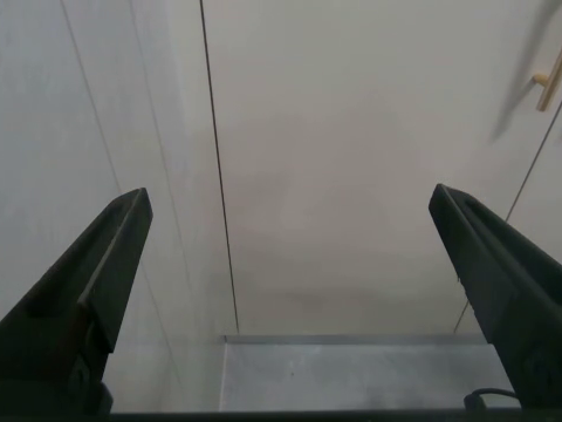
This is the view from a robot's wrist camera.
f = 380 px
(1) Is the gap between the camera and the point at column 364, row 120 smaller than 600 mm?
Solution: Yes.
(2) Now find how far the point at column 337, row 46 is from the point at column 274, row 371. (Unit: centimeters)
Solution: 61.0 cm.
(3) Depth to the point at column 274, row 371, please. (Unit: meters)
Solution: 0.749 m.
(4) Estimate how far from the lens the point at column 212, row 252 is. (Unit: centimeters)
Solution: 53.7 cm.
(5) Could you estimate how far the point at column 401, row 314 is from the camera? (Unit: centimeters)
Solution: 66.6 cm.
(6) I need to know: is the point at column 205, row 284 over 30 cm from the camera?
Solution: Yes.
